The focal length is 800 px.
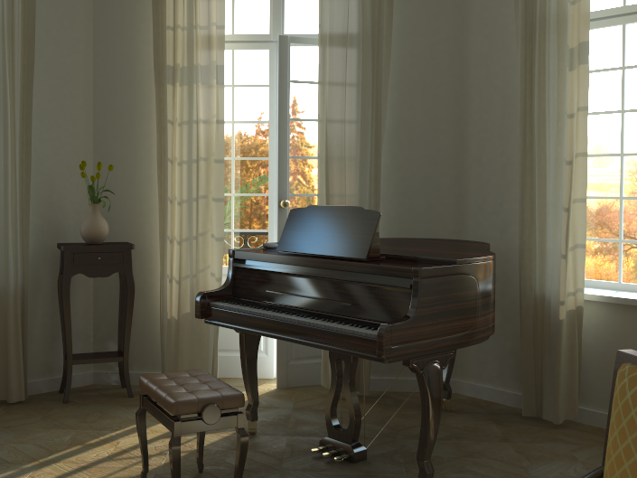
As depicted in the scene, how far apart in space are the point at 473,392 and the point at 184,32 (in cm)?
341

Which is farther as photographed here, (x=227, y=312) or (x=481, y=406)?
(x=481, y=406)

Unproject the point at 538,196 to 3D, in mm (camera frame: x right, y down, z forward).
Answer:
(1455, -284, 5402)

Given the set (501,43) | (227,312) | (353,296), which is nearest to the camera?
(353,296)

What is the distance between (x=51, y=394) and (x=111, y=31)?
9.12 ft

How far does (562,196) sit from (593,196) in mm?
546

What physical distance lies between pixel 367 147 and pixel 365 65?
23.6 inches

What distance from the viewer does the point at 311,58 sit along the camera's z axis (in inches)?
242

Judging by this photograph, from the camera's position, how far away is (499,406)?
580 cm

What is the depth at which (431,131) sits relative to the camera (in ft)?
19.8

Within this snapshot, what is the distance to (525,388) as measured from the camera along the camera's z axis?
17.9 ft

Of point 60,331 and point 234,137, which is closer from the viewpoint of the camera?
point 60,331

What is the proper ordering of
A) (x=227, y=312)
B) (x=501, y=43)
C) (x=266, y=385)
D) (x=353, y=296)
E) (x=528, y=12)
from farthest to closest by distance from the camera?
(x=266, y=385)
(x=501, y=43)
(x=528, y=12)
(x=227, y=312)
(x=353, y=296)

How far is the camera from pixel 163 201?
236 inches

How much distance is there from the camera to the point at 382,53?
5.80 meters

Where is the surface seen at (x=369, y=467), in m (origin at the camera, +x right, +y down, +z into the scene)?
(0.28, 1.26, 4.48)

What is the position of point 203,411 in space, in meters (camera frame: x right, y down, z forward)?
(-0.53, 0.80, 3.70)

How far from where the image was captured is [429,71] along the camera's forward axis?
6.01m

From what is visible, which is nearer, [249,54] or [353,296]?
[353,296]

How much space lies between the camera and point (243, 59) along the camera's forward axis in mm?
6342

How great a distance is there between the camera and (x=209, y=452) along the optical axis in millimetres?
4669

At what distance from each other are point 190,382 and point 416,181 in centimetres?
273

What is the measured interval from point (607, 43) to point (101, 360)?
164 inches
